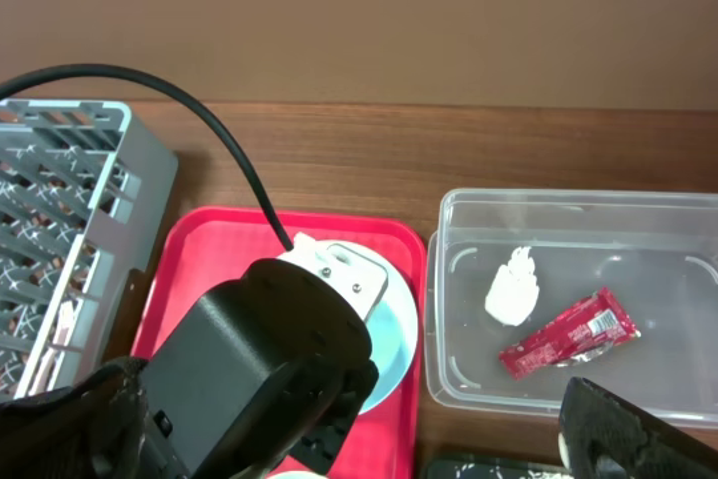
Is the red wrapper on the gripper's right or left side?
Right
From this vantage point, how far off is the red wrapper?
Approx. 416 millimetres
